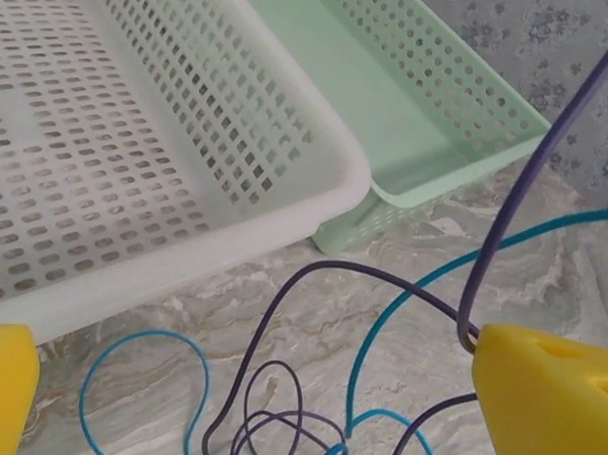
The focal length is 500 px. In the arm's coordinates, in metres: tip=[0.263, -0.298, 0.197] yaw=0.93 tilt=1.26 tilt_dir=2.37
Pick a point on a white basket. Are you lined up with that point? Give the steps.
White basket: at (78, 131)
Spot straight below the gripper: below the picture
Gap right in the picture ≈ -0.060 m
Gap up in the picture ≈ 0.211 m
Picture right, in the arm's axes = (cos(yaw), sin(yaw)) = (cos(0.93), sin(0.93)) = (0.598, 0.802)
Picture up, in the arm's axes = (-sin(yaw), cos(yaw)) = (-0.802, 0.598)
Move = gap right * picture right + gap up * picture up = -0.060 * (0.598, 0.802) + 0.211 * (-0.802, 0.598) = (-0.205, 0.078) m
Target = tip + move = (0.263, -0.298) + (-0.205, 0.078) = (0.058, -0.220) m
Distance to move = sqrt((-0.205)^2 + 0.078^2) = 0.219 m
Lined up (within 0.02 m)? 0.219 >= 0.02, so no
